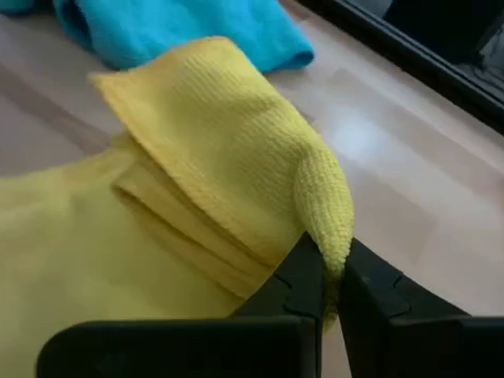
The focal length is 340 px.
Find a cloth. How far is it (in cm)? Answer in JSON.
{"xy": [128, 29], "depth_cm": 18.4}
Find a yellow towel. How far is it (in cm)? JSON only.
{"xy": [147, 232], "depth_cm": 13.5}
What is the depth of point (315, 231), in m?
0.09
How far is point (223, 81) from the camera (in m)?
0.12
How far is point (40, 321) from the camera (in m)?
0.12
